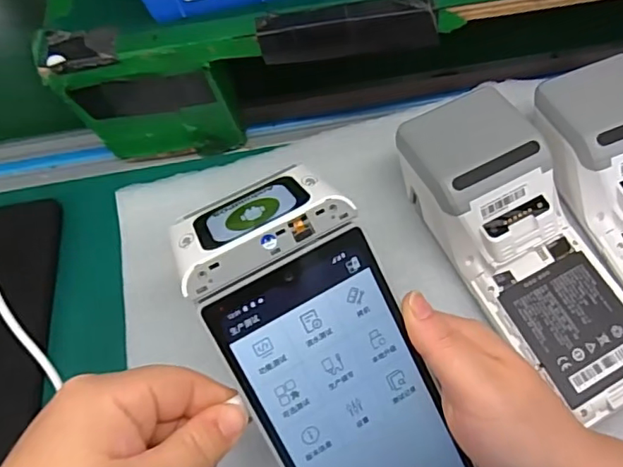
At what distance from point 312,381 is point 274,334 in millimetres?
28

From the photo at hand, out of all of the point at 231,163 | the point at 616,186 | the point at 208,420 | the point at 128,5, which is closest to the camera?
the point at 208,420

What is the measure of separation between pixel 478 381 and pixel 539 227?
12.4 cm

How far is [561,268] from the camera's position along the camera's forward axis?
0.314 m

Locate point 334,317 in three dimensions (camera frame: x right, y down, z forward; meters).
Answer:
(0.011, 0.037, 0.246)

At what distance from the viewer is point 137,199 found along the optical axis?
0.396 m

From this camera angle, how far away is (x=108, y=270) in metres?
0.376

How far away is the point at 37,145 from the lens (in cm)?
45.3

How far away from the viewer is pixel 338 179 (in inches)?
15.03

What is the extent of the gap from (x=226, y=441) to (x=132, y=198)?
0.713ft

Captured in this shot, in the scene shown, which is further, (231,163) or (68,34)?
(231,163)

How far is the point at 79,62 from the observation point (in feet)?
1.066

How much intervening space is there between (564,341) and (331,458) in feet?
0.484

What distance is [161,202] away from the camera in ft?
1.281

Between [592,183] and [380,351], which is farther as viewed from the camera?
[592,183]

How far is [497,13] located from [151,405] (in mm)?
277

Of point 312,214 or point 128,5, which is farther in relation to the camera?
point 128,5

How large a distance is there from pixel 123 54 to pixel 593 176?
0.945 ft

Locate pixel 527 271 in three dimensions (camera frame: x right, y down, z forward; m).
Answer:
(0.133, 0.023, 0.319)

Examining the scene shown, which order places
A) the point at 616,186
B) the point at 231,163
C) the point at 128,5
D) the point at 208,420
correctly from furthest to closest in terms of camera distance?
the point at 231,163 > the point at 128,5 > the point at 616,186 > the point at 208,420

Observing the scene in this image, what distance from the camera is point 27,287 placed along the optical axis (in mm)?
370

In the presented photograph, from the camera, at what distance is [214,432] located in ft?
0.755

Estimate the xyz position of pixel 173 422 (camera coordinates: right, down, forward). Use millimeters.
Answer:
(-55, 78, 240)
